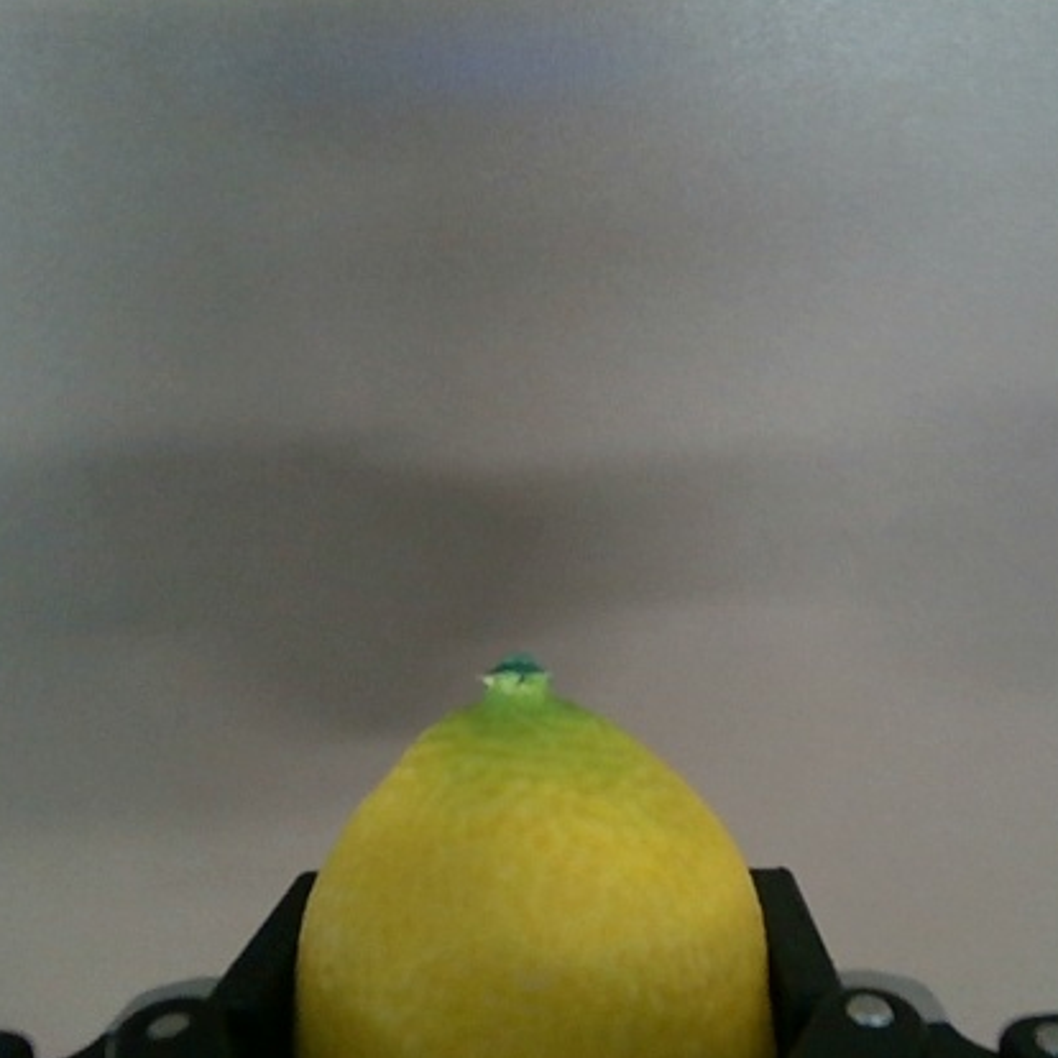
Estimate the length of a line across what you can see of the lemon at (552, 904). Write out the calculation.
Physical size: about 5.4 cm
Edge pixels: (310, 904), (755, 904)
Apparent size = 755 - 310 = 445 px
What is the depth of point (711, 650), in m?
0.28
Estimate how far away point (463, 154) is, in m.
0.22
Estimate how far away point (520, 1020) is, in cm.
10.0
